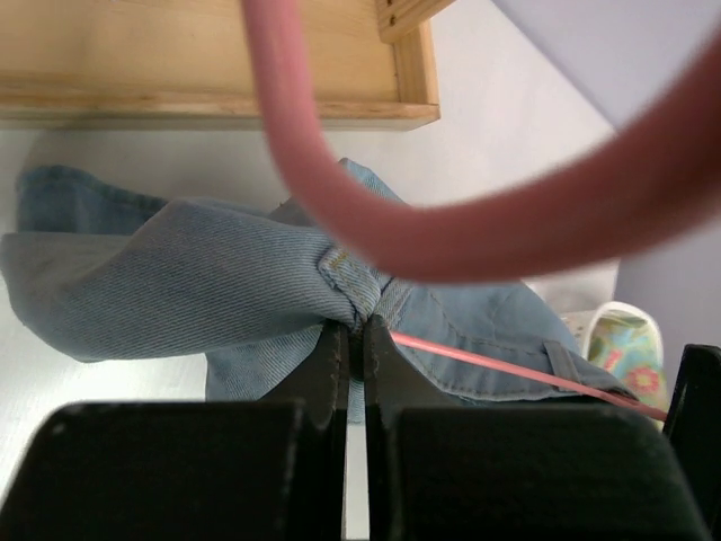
Query: distance camera the spot at pixel (x=256, y=171)
Use cm. Return JSON.
Result: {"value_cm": 41.1}
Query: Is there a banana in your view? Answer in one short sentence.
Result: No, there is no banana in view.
Query: How far back from the lens is the spot at pixel (x=17, y=203) (cm)? Return JSON.
Result: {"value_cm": 31.1}
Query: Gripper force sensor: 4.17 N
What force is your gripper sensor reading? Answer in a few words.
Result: 4.17 N
Query: Which of these two is further from the camera: the spot at pixel (x=18, y=63), the spot at (x=225, y=282)? Return JSON.
Result: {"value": "spot at pixel (x=18, y=63)"}
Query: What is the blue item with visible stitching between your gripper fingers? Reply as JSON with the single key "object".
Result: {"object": "denim garment"}
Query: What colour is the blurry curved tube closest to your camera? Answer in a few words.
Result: Pink
